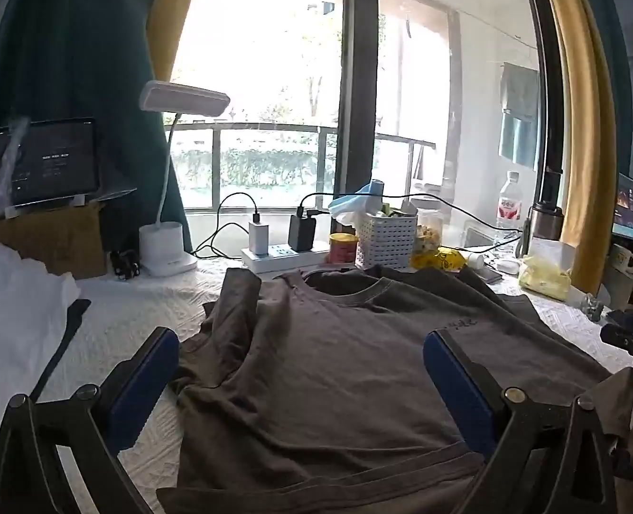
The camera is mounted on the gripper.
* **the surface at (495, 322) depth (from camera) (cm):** 37.1
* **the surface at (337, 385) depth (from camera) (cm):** 27.1
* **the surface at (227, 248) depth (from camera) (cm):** 62.5
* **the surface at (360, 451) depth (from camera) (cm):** 19.3
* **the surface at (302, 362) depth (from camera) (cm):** 29.9
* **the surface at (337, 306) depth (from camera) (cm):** 42.3
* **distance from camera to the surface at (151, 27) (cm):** 32.8
